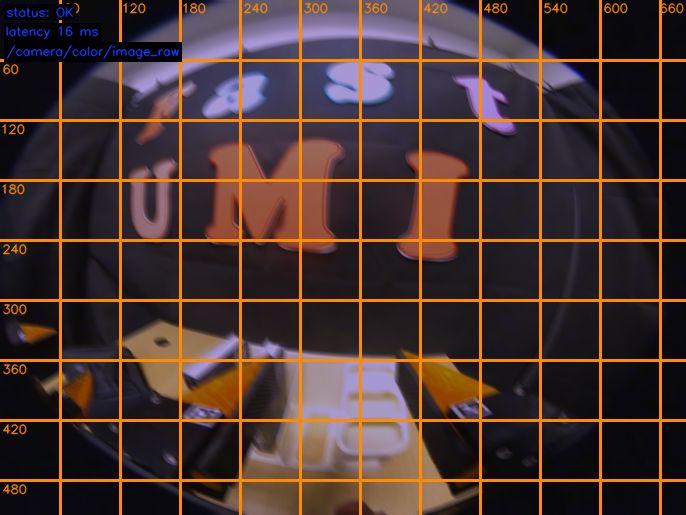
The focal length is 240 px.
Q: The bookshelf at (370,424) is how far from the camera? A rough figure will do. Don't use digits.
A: Two hundred fifty-one millimetres.
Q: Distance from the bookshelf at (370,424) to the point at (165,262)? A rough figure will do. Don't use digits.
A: Seven hundred eighty-four millimetres.
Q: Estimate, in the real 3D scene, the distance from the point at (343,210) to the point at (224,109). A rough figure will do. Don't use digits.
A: Five hundred nineteen millimetres.
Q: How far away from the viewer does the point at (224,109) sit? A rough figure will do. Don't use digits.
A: Four hundred eighty-two millimetres.
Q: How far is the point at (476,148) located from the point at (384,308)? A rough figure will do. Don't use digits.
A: Five hundred fifty-four millimetres.
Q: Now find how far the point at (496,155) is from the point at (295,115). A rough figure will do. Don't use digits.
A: Five hundred forty-six millimetres.
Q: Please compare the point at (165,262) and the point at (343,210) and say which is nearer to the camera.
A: The point at (343,210).
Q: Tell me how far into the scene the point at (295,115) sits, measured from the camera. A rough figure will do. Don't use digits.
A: Four hundred seventy-seven millimetres.
